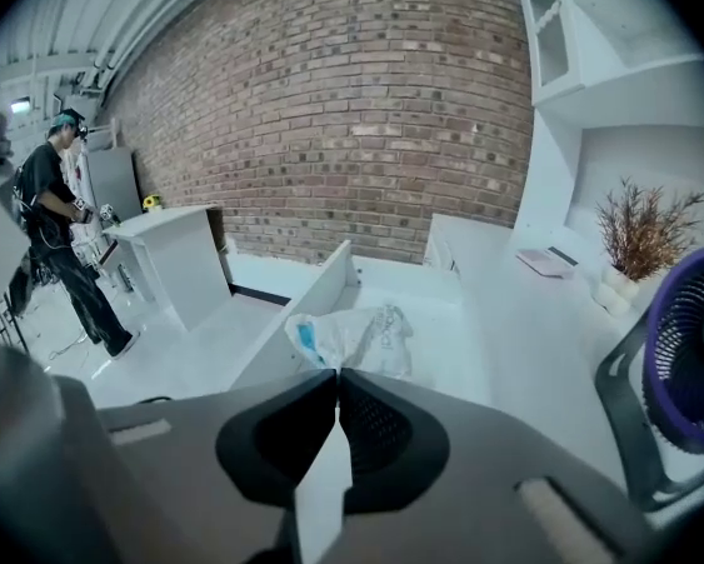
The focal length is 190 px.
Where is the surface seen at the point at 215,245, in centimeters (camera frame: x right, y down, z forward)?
(-110.9, -29.9, 131.4)

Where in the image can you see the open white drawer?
(448, 347)

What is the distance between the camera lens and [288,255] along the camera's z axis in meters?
1.198

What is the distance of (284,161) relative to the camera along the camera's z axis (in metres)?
0.886

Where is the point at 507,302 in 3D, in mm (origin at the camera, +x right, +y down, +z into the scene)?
(250, 32, 258)

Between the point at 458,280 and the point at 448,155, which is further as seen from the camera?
the point at 448,155

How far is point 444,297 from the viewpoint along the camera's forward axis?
16.92 inches

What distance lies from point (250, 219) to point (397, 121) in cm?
102.9

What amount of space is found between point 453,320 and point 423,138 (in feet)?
2.564

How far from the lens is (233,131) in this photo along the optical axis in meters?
0.836

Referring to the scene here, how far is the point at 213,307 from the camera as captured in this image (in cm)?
123.8

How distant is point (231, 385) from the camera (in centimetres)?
14.8

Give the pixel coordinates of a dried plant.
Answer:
(642, 235)

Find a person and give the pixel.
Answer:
(59, 216)

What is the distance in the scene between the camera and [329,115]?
0.719 meters

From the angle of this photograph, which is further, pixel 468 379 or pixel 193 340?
pixel 193 340

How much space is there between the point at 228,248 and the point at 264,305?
549 mm

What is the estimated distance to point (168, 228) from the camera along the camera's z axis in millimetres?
801

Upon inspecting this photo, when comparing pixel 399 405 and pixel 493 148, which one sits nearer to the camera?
pixel 399 405

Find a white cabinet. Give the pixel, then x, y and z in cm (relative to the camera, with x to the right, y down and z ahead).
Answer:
(179, 259), at (-107.6, -14.3, 91.6)

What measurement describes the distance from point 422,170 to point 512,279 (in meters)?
0.669
